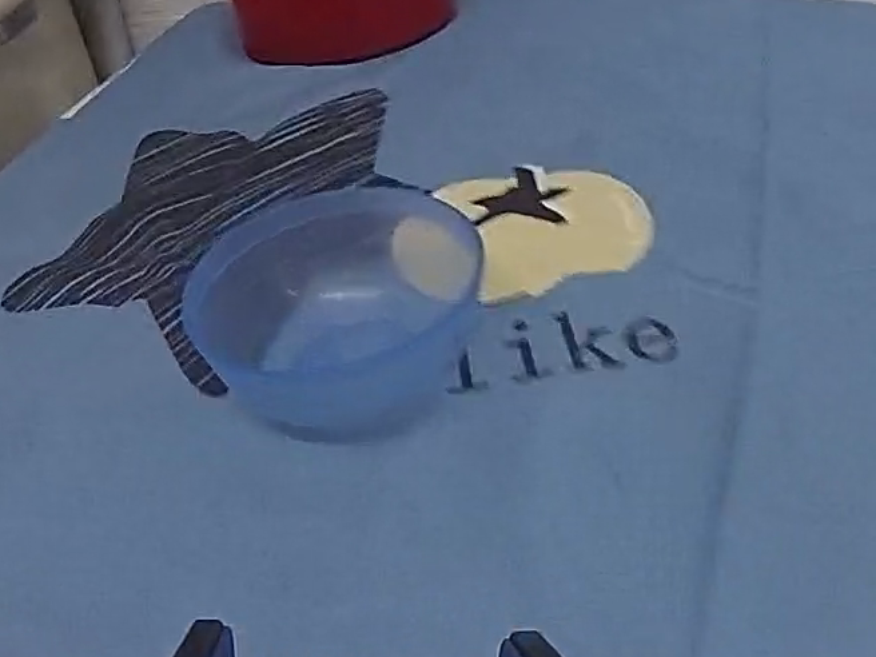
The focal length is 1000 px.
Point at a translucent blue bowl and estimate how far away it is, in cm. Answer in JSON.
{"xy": [335, 307], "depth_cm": 38.6}
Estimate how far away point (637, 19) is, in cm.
54.0
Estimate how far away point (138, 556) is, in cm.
31.2
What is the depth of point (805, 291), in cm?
34.6
